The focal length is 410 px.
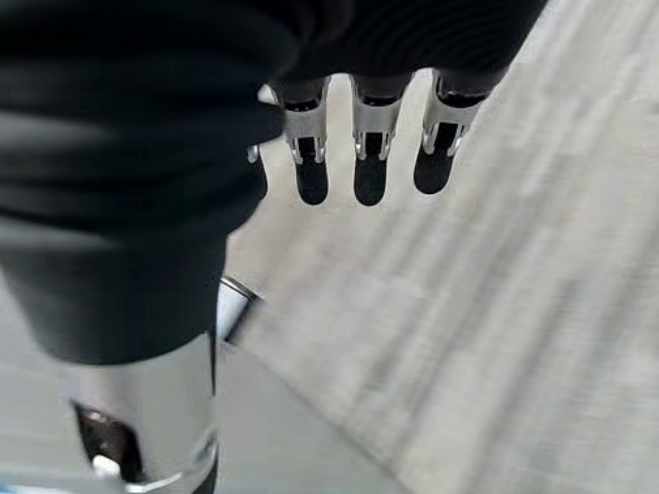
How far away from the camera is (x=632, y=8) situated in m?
0.846

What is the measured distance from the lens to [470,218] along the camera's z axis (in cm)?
79.6

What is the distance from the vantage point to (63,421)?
272 mm

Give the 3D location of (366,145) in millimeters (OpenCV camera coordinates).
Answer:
(13, -37, 156)

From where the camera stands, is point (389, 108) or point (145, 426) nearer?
point (145, 426)

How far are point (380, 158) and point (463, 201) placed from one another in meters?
0.706

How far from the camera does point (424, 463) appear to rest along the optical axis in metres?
0.597

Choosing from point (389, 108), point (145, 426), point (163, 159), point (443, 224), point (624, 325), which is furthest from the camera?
point (443, 224)

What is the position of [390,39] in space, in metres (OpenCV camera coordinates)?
(0.011, -0.036, 0.076)

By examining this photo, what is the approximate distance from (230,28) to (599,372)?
25.88 inches

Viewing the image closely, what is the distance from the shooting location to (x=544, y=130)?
2.659ft

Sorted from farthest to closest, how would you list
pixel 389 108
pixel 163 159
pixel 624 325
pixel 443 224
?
pixel 443 224
pixel 624 325
pixel 389 108
pixel 163 159

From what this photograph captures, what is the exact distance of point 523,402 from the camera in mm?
574

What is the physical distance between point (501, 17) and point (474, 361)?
2.125ft

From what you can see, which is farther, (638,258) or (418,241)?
(418,241)

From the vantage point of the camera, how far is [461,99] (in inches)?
4.47

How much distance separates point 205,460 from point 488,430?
57.8 cm

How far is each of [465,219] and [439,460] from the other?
1.443 ft

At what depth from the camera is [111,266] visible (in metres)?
0.055

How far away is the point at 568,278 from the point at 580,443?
0.814 ft

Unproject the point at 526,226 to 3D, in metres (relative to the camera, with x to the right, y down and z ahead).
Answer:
(0.345, -0.035, 0.729)

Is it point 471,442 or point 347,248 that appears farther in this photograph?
point 347,248

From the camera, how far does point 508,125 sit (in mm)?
857
